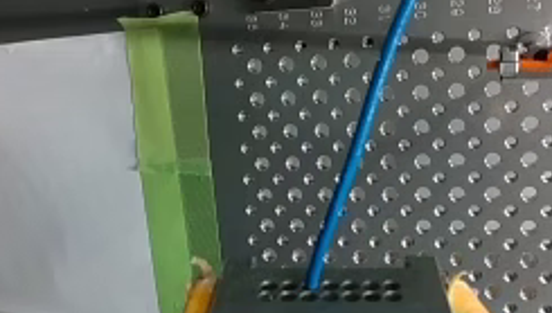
Can you estimate how far the spot at (125,57) is from the spot at (206,185), in m? 0.096 m.
The spot at (323,145) closer than 1 m to the lens? True or false? True.
Tell me how far it is between the spot at (381,255) and the spot at (323,145). Answer in m. 0.078 m.
From where this photo was taken, how far away is the spot at (206,185), in m? 0.442 m.
The spot at (127,86) and the spot at (219,244): distance, in m? 0.118 m.
Work out how far the spot at (381,255) is from the camera's viewpoint. Answer in m. 0.414 m.
